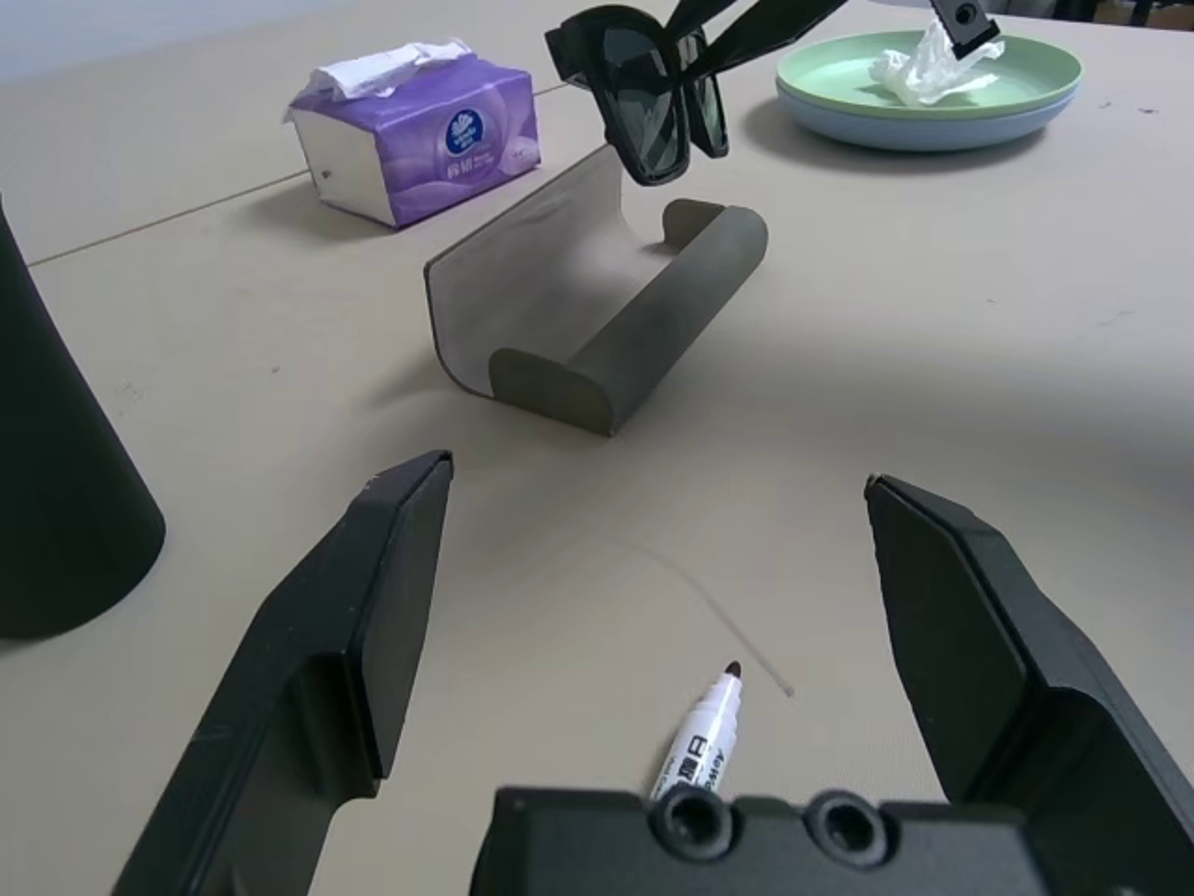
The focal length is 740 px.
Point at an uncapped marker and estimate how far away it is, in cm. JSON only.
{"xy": [693, 749], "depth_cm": 18.0}
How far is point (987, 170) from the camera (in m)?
0.443
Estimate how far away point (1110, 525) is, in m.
0.238
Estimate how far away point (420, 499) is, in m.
0.108
